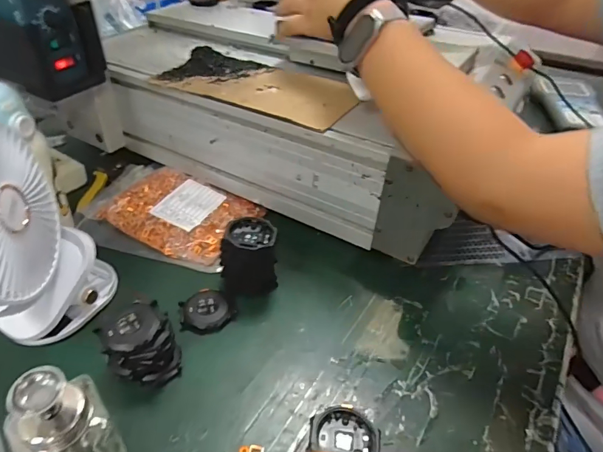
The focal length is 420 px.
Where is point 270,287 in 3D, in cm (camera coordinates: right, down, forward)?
(-3.4, 6.5, 44.6)

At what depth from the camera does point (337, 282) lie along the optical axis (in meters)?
0.458

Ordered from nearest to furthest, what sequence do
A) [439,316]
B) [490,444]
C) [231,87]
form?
[490,444]
[439,316]
[231,87]

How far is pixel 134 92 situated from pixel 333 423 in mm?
457

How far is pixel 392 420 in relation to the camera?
0.344 meters

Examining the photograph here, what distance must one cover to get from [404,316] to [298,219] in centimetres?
16.5

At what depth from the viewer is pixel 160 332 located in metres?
0.342

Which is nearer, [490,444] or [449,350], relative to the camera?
[490,444]

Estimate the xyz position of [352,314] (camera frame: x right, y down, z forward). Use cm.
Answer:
(5.0, 8.9, 42.7)

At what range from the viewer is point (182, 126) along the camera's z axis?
1.713 feet

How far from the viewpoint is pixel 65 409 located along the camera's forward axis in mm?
236

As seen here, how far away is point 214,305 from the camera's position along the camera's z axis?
0.413 metres

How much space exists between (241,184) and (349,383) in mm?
274

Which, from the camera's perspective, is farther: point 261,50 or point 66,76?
point 261,50

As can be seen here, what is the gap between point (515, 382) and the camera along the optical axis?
14.89 inches

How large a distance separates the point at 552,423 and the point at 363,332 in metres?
0.163

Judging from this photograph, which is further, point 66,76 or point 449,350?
point 66,76

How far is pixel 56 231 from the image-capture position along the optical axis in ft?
1.252

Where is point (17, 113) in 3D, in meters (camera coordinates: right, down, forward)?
(-0.281, -0.111, 0.394)

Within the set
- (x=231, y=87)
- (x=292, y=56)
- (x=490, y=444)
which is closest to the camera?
(x=490, y=444)

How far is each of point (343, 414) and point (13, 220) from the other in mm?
305

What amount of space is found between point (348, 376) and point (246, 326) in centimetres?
10.8

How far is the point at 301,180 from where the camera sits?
46.3 centimetres
